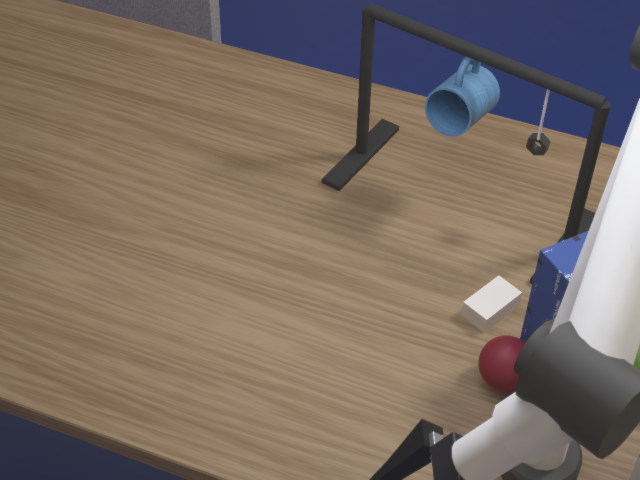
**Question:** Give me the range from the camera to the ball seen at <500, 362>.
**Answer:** Approximately 1.31 m

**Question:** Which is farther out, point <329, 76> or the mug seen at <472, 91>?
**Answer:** Point <329, 76>

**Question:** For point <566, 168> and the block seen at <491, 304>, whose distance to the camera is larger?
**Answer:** Point <566, 168>

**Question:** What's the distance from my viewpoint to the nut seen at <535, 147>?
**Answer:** Approximately 1.45 m

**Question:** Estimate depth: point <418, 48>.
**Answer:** Approximately 3.27 m

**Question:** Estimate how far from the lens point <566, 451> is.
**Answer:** Approximately 1.23 m

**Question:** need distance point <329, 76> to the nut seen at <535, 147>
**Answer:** Approximately 0.44 m

